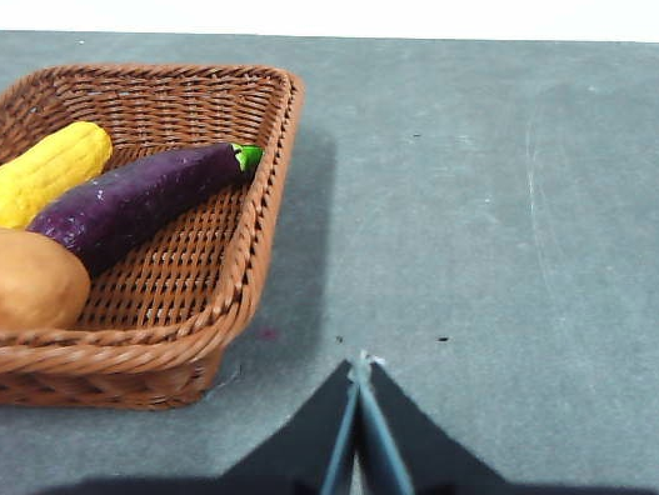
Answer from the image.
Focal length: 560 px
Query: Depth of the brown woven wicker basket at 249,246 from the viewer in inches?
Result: 9.5 inches.
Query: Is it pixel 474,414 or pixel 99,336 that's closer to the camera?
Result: Pixel 99,336.
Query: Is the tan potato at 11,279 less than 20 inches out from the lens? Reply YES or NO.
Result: YES.
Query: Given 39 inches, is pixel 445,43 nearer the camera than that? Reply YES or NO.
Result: YES.
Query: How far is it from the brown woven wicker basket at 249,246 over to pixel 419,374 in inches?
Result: 3.9 inches.
